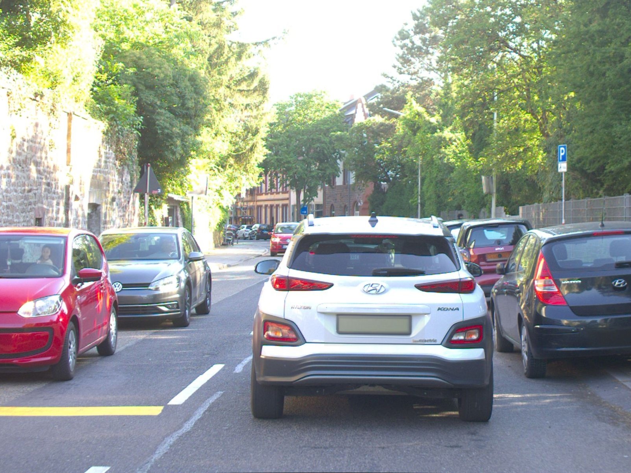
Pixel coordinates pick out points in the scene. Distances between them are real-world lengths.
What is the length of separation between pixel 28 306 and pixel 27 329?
0.22m

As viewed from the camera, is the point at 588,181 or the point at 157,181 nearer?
the point at 588,181

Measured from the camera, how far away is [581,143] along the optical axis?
124 ft

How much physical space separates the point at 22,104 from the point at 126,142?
10312mm

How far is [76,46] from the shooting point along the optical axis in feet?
88.3

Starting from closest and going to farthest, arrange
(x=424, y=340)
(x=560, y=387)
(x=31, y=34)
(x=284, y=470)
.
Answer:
(x=284, y=470), (x=424, y=340), (x=560, y=387), (x=31, y=34)

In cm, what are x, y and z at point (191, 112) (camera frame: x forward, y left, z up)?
(3971, 365, 361)

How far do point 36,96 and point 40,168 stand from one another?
6.09 feet

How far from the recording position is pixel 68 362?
494 inches

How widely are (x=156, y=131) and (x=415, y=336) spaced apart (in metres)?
30.7

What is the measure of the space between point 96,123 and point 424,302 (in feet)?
73.0

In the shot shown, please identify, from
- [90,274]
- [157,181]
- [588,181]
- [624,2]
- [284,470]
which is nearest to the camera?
[284,470]

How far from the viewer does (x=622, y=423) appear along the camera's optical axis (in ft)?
33.7

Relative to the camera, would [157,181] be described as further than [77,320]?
Yes

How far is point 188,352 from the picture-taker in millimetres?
15333

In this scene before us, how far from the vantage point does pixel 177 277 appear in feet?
62.6

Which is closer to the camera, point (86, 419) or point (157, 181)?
point (86, 419)

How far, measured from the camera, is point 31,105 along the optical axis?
79.3 feet

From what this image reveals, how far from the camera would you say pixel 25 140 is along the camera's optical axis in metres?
24.4

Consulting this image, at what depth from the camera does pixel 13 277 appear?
1293 cm

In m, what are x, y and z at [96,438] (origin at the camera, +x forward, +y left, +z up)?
(9.30, 1.50, -1.38)

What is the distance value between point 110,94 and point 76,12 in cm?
987

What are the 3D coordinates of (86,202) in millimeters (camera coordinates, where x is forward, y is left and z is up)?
(29699, 5018, 756)
